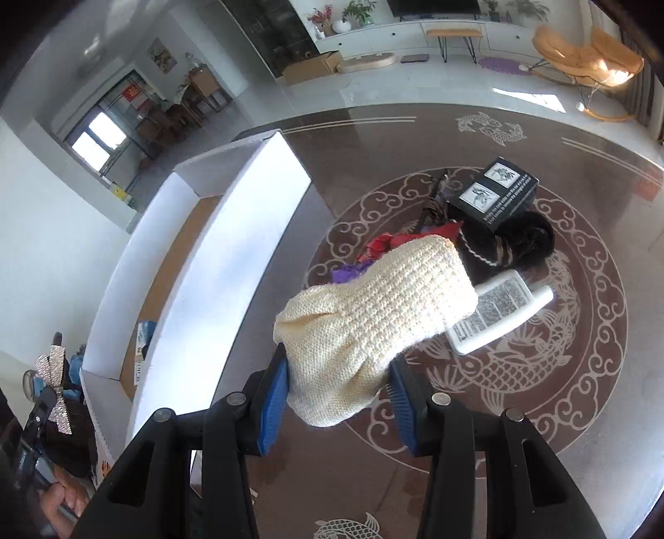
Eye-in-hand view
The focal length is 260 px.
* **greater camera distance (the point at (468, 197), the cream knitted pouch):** the point at (468, 197)
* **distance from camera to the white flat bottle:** 180 mm
